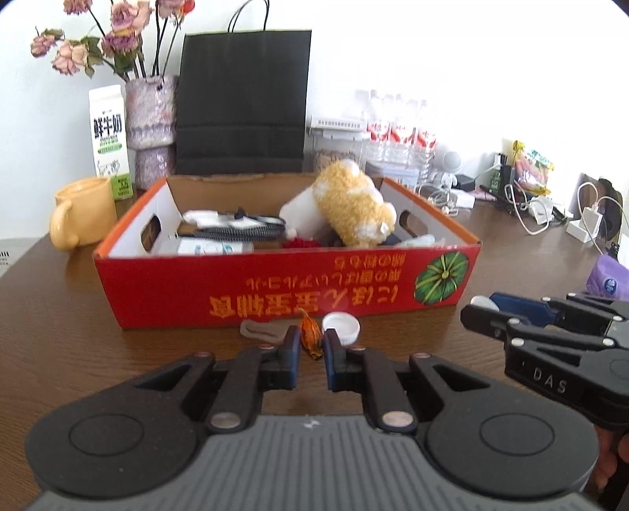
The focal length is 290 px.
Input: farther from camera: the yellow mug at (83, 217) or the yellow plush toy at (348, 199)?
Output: The yellow mug
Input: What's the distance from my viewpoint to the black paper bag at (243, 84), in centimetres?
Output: Roughly 46.8 centimetres
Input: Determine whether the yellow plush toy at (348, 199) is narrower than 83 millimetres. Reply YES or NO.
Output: YES
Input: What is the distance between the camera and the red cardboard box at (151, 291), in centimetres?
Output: Roughly 19.4 centimetres
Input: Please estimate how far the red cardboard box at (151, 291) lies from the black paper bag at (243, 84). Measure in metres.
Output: Roughly 0.449 metres
